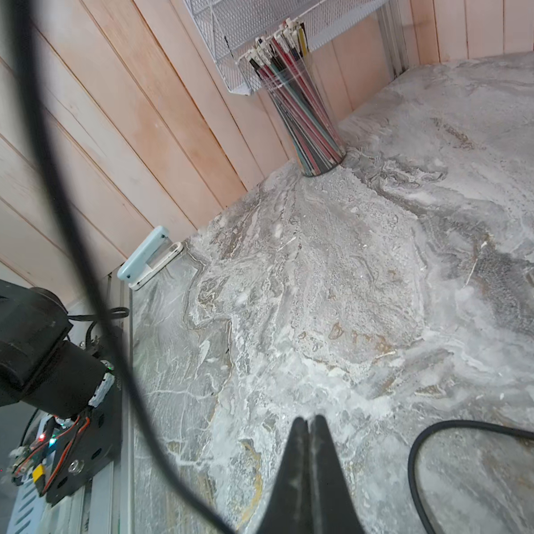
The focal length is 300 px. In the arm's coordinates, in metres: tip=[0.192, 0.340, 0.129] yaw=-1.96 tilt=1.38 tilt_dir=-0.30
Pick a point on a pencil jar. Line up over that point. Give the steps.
Pencil jar: pixel (293, 91)
Going straight down, the gripper lands at: (395, 523)
Error right in the image ≈ -0.008 m
Error up in the image ≈ 0.424 m
Image right, in the arm's axes = (cos(yaw), sin(yaw)) = (cos(-1.96), sin(-1.96)) = (-0.379, -0.925)
Image up, in the arm's axes = (-sin(yaw), cos(yaw)) = (0.925, -0.379)
Move = error right * image right + error up * image up = -0.008 * (-0.379, -0.925) + 0.424 * (0.925, -0.379) = (0.395, -0.153) m
Target = tip + move = (0.192, 0.340) + (0.395, -0.153) = (0.587, 0.187) m
Length of the move = sqrt(0.395^2 + (-0.153)^2) = 0.424 m
Lined up already (within 0.02 m)? 0.424 >= 0.02, so no
